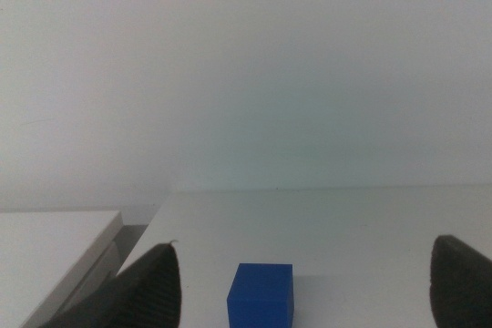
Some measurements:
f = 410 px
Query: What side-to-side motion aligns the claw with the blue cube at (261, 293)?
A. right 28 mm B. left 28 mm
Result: B. left 28 mm
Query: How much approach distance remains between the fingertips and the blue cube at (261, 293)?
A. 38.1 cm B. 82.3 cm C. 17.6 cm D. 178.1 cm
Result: C. 17.6 cm
